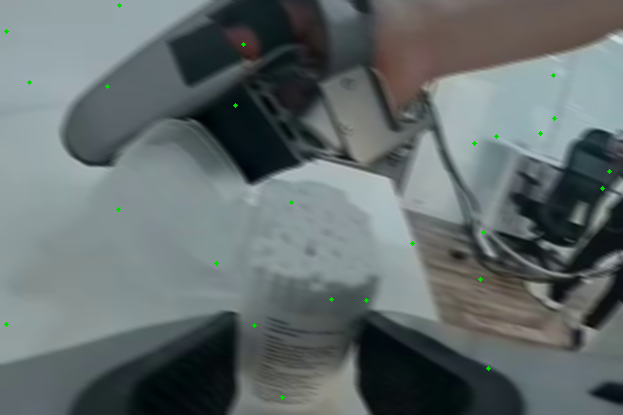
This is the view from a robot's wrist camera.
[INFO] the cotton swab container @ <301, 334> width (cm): 3.9
